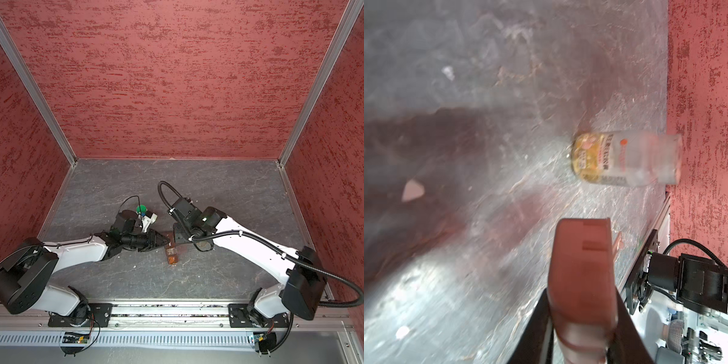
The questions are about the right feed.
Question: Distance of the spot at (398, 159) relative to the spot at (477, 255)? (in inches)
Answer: 2.6 inches

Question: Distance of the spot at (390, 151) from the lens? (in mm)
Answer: 103 millimetres

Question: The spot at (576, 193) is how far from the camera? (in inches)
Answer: 8.5 inches

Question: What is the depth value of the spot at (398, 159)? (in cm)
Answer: 10.5 centimetres

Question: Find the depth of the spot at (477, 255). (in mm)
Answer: 137 millimetres

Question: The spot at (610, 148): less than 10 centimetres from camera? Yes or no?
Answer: No

